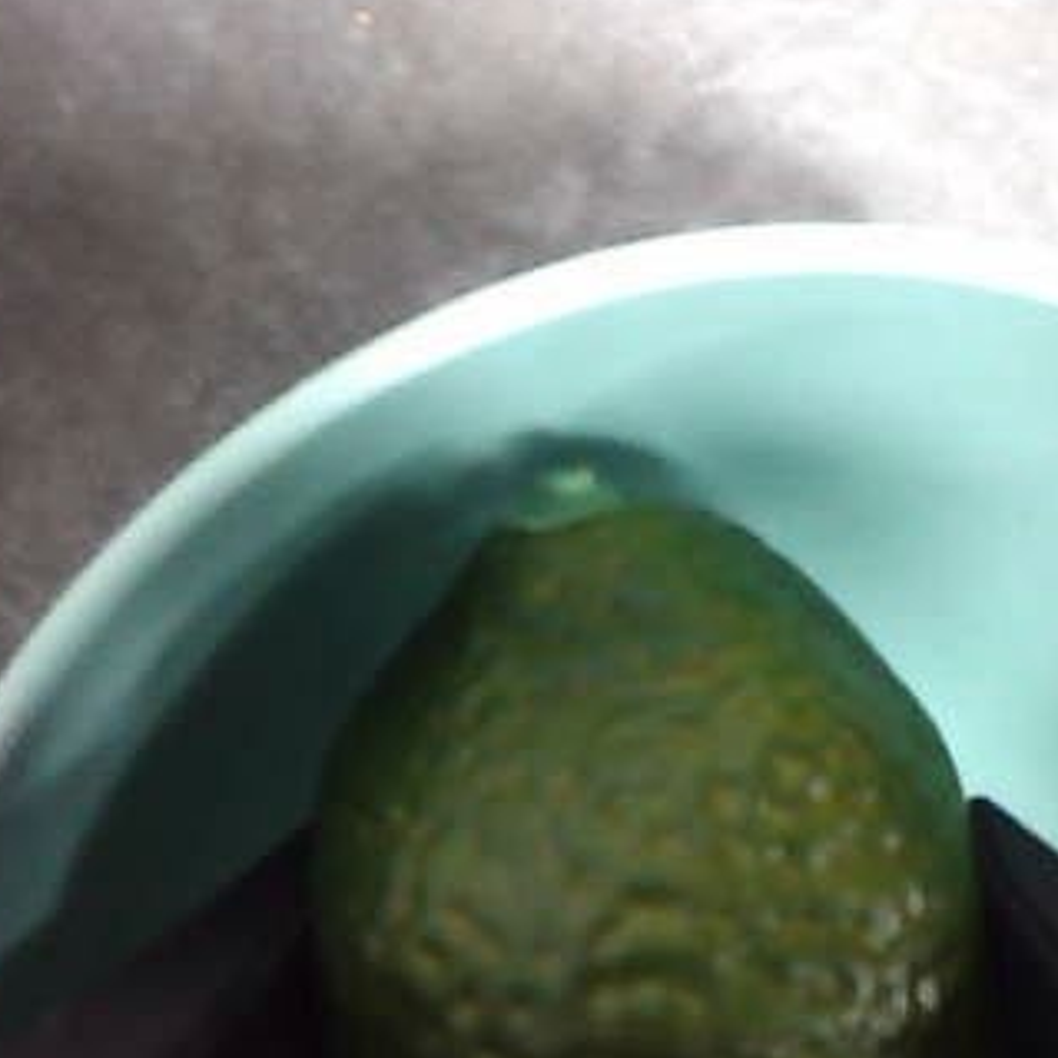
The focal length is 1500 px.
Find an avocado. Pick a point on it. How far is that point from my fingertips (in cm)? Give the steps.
Where the fingertips would meet: pixel (676, 848), depth ≈ 12.3 cm
Avocado: pixel (651, 950), depth ≈ 8.2 cm
Forward = object depth - fingertip depth = 8.2 - 12.3 = -4.1 cm
Right of the fingertips ≈ -0.2 cm
Down from the fingertips ≈ -0.4 cm
Total distance = √(forward² + right² + down²) = √((-4.1)² + (-0.2)² + (-0.4)²) = 4.1 cm
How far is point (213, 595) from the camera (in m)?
0.103
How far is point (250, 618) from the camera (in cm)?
11.0
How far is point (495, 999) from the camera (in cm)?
8.3
